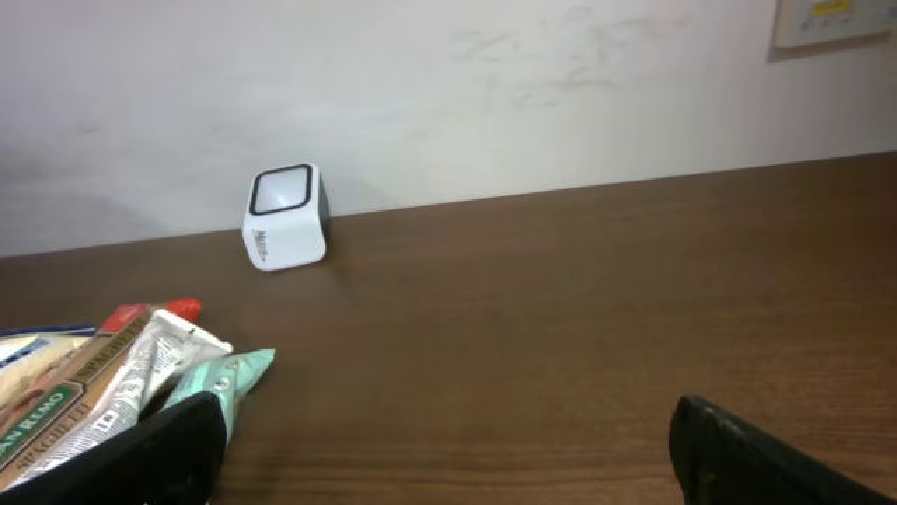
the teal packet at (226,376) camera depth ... 13 inches
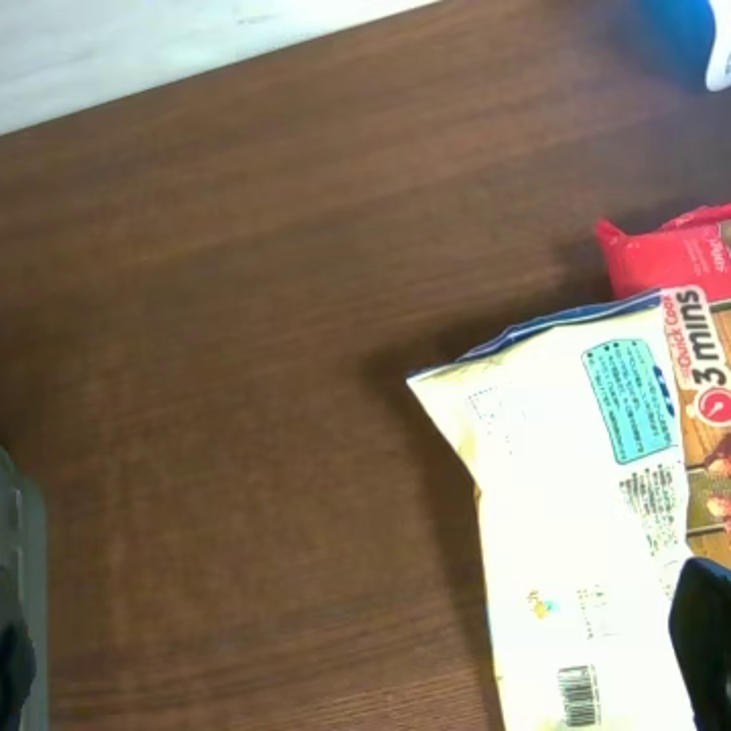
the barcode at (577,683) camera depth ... 12 inches
